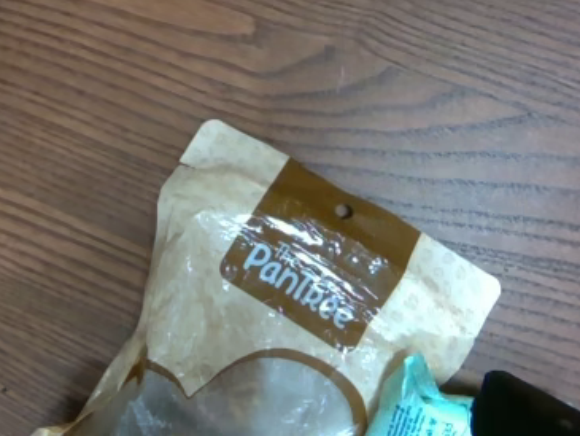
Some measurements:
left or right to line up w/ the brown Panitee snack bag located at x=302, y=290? Horizontally, the brown Panitee snack bag located at x=302, y=290 is offset from the gripper to the right.
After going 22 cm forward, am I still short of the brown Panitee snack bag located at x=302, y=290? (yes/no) No.
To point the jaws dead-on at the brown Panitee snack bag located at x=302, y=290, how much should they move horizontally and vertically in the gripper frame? The sideways and vertical offset from the gripper's axis to the brown Panitee snack bag located at x=302, y=290 is 3.5 cm to the right and 5.7 cm down.
